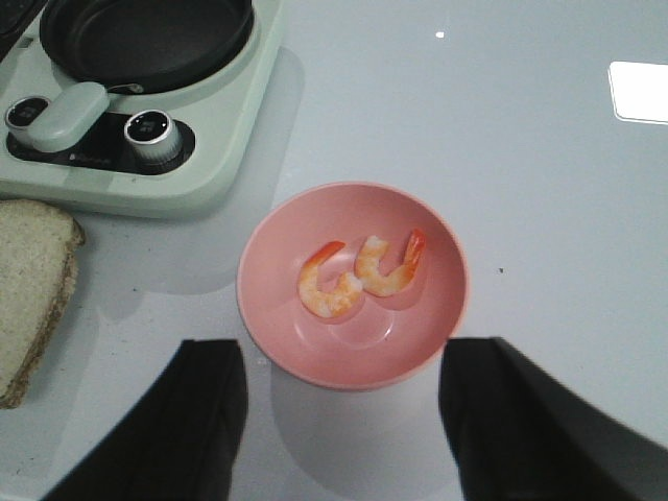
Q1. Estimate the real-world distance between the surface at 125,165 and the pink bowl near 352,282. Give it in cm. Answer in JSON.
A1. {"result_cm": 17.1}

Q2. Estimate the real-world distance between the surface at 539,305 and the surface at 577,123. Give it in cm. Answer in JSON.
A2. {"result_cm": 17.5}

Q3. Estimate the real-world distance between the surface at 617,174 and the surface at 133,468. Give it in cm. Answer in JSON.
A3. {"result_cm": 41.7}

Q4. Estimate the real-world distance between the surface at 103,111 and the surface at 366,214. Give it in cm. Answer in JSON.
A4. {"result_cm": 20.4}

